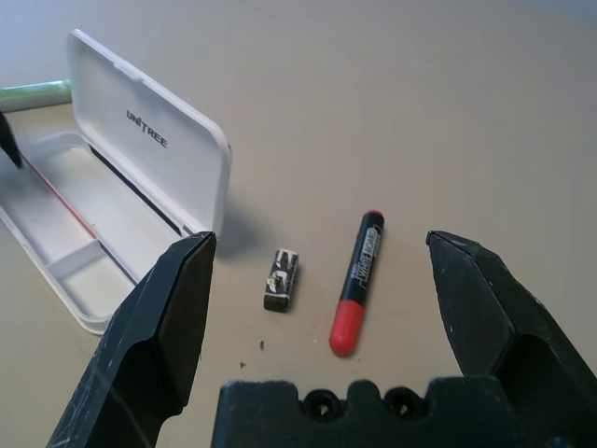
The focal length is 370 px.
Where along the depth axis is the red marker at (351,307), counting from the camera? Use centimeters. 24 cm.
